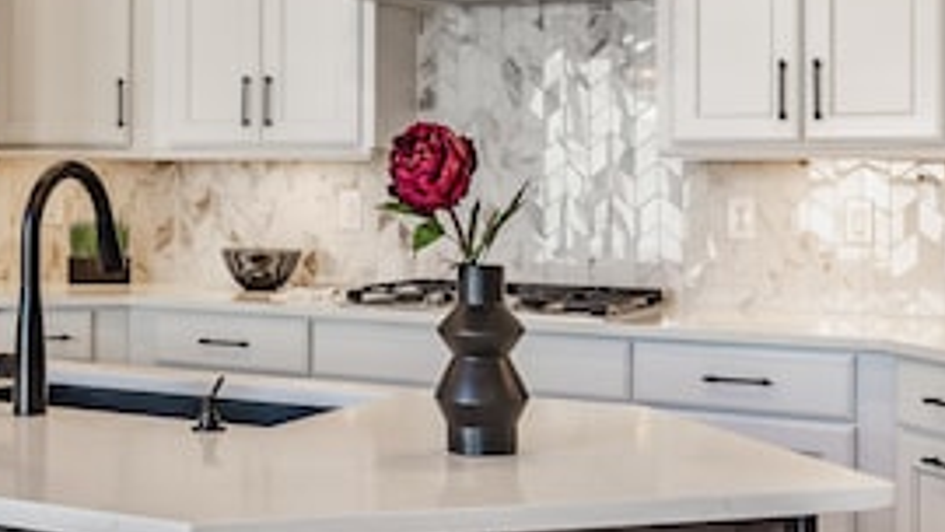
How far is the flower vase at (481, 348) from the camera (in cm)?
201.4
